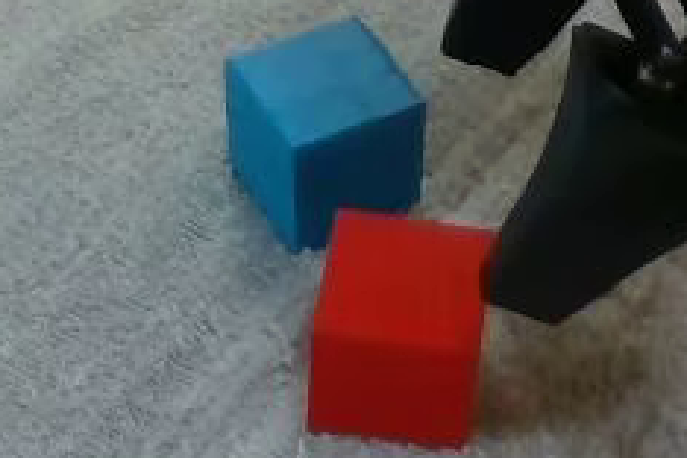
(1) What's the minimum gripper opening that fits around the red cube at (400, 330)? Tell me briefly.
Solution: Something like 0.039 m.
